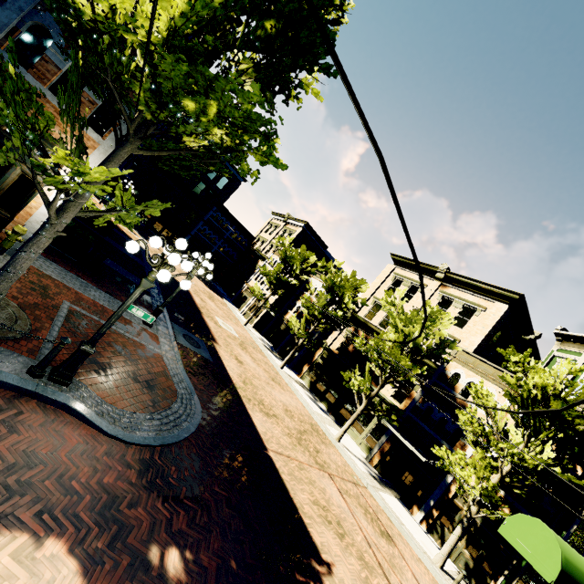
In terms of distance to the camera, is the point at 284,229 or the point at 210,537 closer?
the point at 210,537

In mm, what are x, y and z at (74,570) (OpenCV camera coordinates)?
(-2673, 3423, 3586)

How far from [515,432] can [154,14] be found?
63.1 feet

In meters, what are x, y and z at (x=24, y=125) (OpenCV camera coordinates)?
(-4.75, -2.95, 5.18)

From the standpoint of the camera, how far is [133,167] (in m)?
41.0

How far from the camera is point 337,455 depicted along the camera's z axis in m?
15.8

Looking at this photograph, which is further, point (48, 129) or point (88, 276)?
point (88, 276)

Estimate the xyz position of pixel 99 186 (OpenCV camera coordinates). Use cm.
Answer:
(-339, -185, 513)

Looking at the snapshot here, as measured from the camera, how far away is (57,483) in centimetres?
430

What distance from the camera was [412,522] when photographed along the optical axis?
15055 millimetres

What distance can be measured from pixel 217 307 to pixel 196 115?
23.7 m

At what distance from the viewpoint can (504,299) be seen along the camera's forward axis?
20.4m

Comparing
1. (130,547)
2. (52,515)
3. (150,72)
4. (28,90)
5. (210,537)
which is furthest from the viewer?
(28,90)

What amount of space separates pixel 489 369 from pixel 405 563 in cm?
1193

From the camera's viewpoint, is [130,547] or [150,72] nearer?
[130,547]

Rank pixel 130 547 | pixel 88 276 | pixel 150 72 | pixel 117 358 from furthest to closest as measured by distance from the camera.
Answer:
pixel 88 276, pixel 117 358, pixel 150 72, pixel 130 547

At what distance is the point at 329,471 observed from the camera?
13.0 meters

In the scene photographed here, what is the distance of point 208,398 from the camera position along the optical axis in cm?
1028

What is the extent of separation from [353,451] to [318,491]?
9.24m

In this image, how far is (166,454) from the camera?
6.45m

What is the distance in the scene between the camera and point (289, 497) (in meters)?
8.70

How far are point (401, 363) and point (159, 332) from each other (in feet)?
42.4

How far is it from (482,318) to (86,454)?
23023 millimetres
